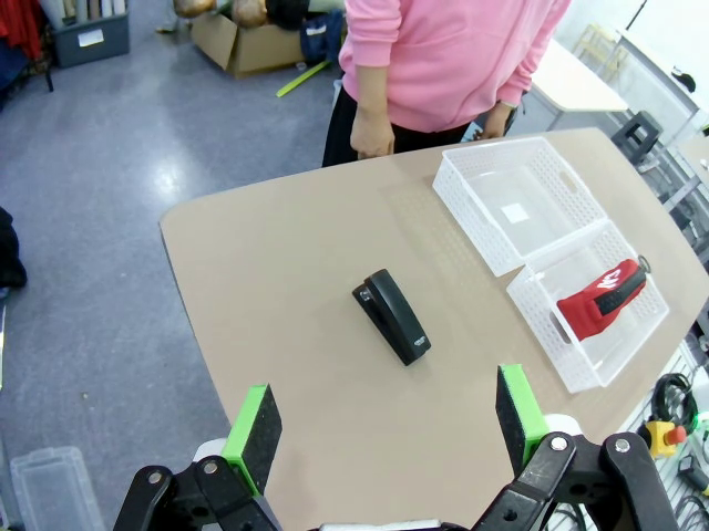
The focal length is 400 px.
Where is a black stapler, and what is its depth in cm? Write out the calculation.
Pixel: (390, 316)
Edge pixels: (366, 278), (422, 355)
Span in the image = √((422 − 366)² + (355 − 278)²) = 95 px
Actual span ≈ 11.4 cm
Distance = focal length × actual span ÷ span in the image = 400 × 11.4 ÷ 95 = 48.0 cm
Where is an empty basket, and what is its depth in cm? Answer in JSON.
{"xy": [471, 216], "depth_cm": 59.7}
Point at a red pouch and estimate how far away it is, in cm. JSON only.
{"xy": [600, 300], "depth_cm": 50.8}
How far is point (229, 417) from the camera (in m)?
0.403
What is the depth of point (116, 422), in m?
1.080
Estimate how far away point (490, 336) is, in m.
0.542
